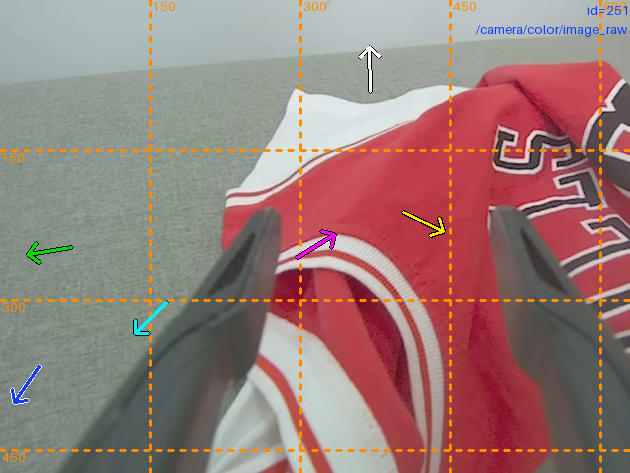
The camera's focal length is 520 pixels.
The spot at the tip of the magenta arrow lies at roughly 0.186m from the camera.
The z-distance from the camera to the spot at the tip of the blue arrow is 0.203m.
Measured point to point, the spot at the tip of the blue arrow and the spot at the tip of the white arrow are 0.546m apart.
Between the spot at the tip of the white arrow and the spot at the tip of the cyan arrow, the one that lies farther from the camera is the spot at the tip of the white arrow.
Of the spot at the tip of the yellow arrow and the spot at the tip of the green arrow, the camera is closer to the spot at the tip of the yellow arrow.
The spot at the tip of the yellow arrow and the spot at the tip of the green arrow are 0.191m apart.
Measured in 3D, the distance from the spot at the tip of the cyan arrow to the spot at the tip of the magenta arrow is 0.096m.
